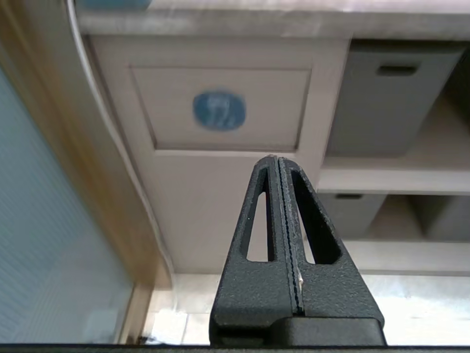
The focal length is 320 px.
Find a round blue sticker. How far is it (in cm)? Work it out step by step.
Position in the image: (217, 104)
Opposite edges: (193, 110), (245, 110)
Apparent span = 245 − 193 = 52 px
Real span ≈ 9.9 cm
Distance from the camera = focal length × real span / apparent span = 320 × 9.9 / 52 = 60.9 cm
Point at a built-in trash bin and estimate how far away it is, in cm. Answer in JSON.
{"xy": [396, 75], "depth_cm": 63.7}
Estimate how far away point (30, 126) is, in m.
0.499
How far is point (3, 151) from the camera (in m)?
0.449
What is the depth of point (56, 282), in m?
0.592
